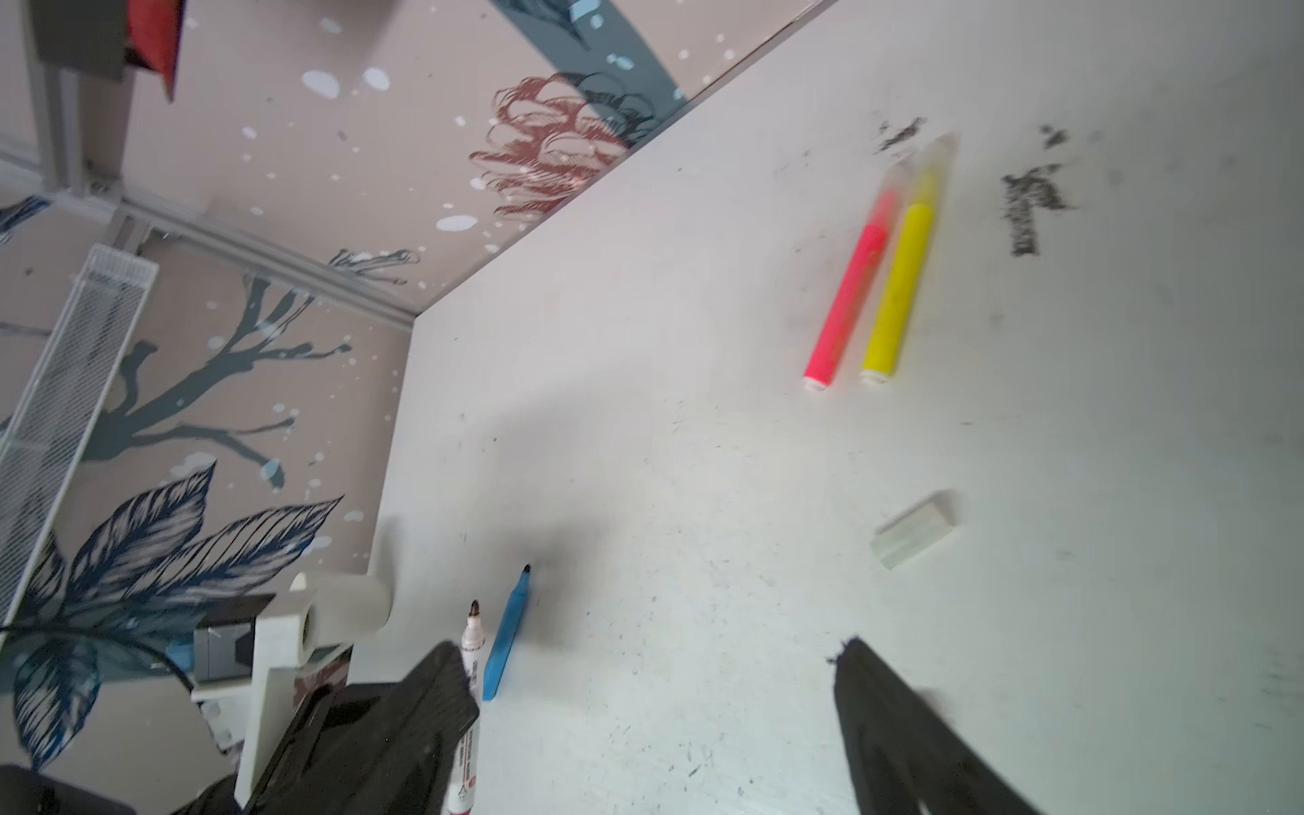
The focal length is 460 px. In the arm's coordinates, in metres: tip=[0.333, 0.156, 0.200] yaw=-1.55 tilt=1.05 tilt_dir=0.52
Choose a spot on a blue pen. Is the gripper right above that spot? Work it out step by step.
Blue pen: pixel (518, 598)
Where the gripper would land: (898, 635)
Gap right in the picture ≈ -0.315 m
Gap up in the picture ≈ 0.020 m
Picture right, in the arm's axes = (cos(yaw), sin(yaw)) = (cos(-1.55), sin(-1.55)) = (0.021, -1.000)
Picture up, in the arm's axes = (-sin(yaw), cos(yaw)) = (1.000, 0.021)
Move = gap right × picture right + gap up × picture up = -0.315 × (0.021, -1.000) + 0.020 × (1.000, 0.021) = (0.013, 0.315) m
Goal = tip + move = (0.333, 0.156) + (0.013, 0.315) = (0.346, 0.471) m
Length of the move = √(0.013² + 0.315²) = 0.315 m
Lined up (within 0.02 m)? 0.315 ≥ 0.02, so no
